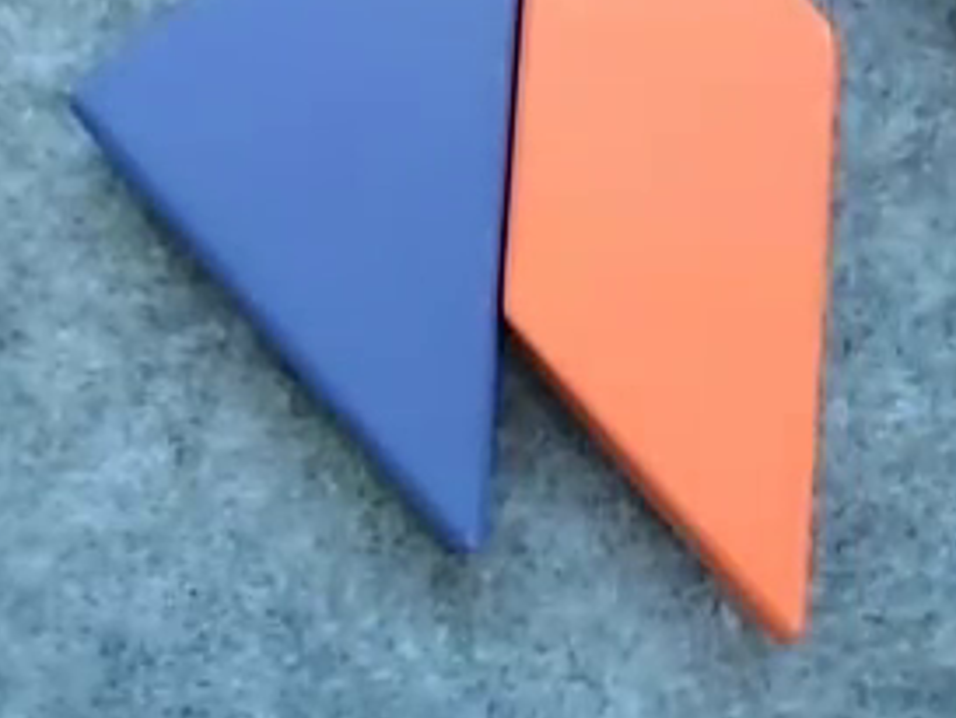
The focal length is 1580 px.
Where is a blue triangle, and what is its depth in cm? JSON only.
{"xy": [313, 117], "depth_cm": 12.0}
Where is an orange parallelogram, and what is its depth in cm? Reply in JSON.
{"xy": [681, 57], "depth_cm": 12.2}
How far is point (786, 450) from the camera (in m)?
0.12
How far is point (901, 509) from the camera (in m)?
0.13
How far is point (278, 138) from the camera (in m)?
0.12
